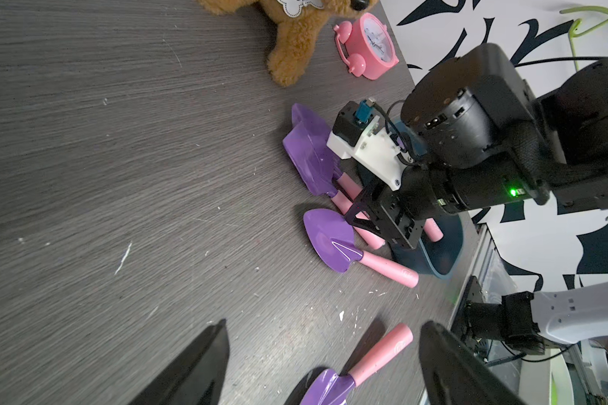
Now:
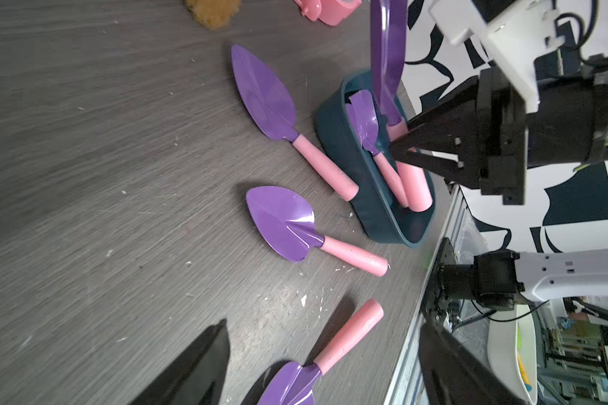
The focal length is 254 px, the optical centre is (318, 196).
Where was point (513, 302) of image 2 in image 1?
[544, 346]
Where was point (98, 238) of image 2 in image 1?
[200, 241]
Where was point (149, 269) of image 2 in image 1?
[231, 270]
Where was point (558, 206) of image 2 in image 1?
[592, 254]
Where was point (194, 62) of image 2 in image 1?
[269, 111]
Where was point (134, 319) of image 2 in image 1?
[219, 307]
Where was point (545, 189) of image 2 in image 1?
[578, 236]
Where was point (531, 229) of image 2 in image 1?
[565, 276]
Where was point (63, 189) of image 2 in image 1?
[183, 202]
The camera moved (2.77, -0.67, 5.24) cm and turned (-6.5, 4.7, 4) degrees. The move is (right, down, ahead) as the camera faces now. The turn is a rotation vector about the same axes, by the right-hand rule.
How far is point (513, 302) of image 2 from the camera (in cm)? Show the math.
Same point in image 1: (544, 346)
Lens distortion: small, but non-square pixels can throw off triangulation
Depth ≈ 42.3 cm
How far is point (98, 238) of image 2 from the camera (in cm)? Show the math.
Same point in image 1: (200, 241)
Lens distortion: small
With the camera's turn undone = (200, 241) rotated by (6.5, -4.7, -4) degrees = (178, 222)
Shift in x = 178 - 98 = 80 px
Pixels from centre = 178 - 318 = -140 px
Depth = (focal length * move right - pixels from centre * move ahead) / shift = (254 * 2.77 - (-140) * 5.24) / 80 = (703.58 - (-733.6)) / 80 = 1437.18 / 80 = 18.0 cm
